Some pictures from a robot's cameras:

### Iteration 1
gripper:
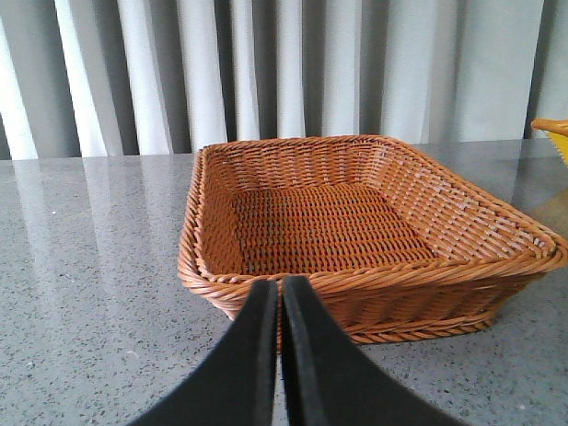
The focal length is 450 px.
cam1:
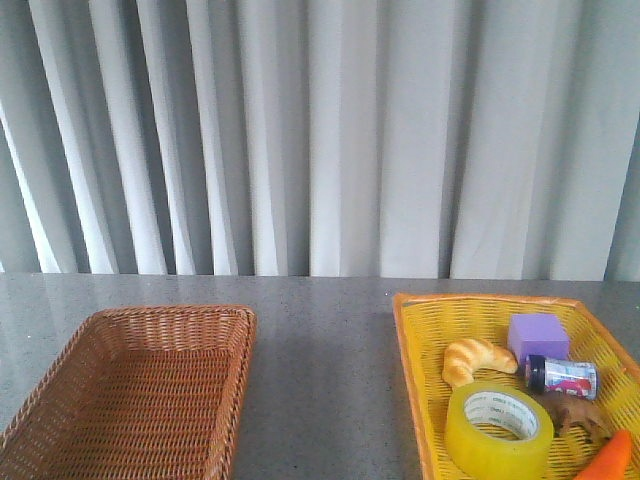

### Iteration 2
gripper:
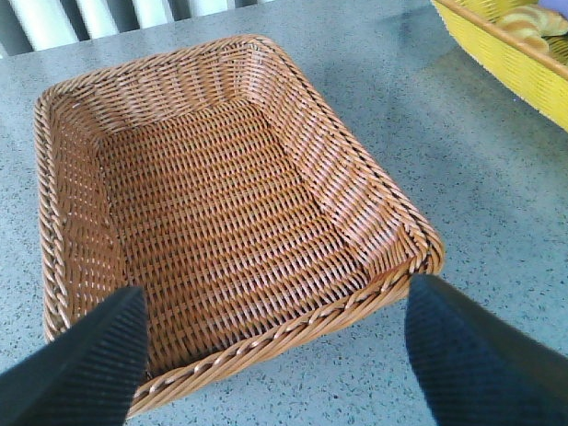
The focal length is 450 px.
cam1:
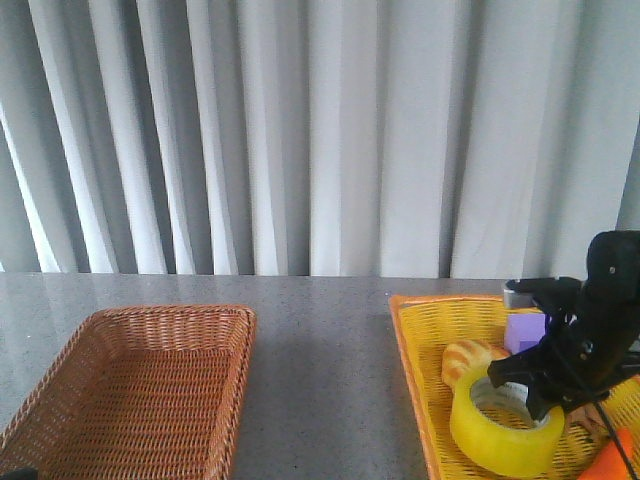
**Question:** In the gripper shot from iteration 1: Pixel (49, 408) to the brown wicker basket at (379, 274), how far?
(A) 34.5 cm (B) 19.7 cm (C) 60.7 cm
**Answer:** (B) 19.7 cm

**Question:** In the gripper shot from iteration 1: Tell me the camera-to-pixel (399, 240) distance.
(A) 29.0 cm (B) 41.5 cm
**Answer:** (B) 41.5 cm

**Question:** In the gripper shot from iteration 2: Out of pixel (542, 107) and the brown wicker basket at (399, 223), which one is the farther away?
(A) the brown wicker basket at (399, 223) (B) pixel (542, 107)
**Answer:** (B) pixel (542, 107)

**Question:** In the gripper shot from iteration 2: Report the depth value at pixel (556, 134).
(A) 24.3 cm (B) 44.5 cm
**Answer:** (B) 44.5 cm

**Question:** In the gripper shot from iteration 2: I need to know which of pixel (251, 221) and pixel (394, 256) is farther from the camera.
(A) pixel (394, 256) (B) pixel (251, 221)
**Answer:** (B) pixel (251, 221)

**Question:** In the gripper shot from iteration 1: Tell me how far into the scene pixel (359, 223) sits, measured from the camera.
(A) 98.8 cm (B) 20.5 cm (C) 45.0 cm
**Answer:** (C) 45.0 cm

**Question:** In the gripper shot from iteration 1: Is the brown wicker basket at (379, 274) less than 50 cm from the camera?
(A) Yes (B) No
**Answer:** (A) Yes

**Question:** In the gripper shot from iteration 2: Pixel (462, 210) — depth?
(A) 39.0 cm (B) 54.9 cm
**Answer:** (A) 39.0 cm

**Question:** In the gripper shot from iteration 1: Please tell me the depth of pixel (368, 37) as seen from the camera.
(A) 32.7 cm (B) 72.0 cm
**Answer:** (B) 72.0 cm

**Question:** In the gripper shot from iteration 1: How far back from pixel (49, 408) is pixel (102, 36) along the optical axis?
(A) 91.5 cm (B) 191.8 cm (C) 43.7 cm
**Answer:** (C) 43.7 cm

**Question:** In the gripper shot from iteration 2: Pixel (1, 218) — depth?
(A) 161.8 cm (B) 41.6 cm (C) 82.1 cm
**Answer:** (B) 41.6 cm

